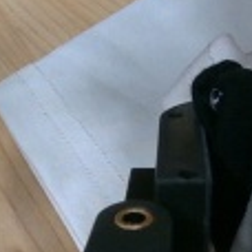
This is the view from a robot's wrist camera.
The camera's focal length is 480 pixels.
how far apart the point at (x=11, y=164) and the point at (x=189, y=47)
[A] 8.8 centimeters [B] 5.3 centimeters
A
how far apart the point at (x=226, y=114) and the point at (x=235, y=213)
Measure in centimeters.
1.9 centimeters.
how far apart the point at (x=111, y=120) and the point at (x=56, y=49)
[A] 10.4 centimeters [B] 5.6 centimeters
B
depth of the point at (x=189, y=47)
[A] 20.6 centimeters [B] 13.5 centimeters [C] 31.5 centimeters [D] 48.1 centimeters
A
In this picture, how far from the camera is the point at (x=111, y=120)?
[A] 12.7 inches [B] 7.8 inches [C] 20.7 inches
B
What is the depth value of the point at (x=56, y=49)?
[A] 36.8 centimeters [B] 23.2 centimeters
B
